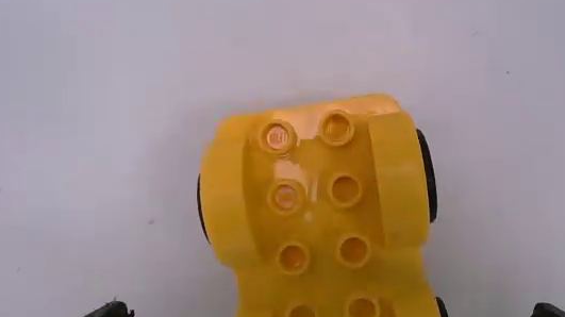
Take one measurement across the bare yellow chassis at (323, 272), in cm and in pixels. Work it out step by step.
Physical size ~ 4.9 cm
Endpoints: (236, 284), (422, 259)
Size in the image = sqrt((422 - 236)**2 + (284 - 259)**2) = 188 px
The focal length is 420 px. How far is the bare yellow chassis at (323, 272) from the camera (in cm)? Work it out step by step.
Distance = focal length * physical size / size in the image = 420 * 4.9 / 188 = 10.9 cm
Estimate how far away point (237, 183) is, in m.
0.101
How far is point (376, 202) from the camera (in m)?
0.104
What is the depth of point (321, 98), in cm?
13.0
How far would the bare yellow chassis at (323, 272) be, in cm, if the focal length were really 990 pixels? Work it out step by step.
Distance = focal length * physical size / size in the image = 990 * 4.9 / 188 = 25.8 cm
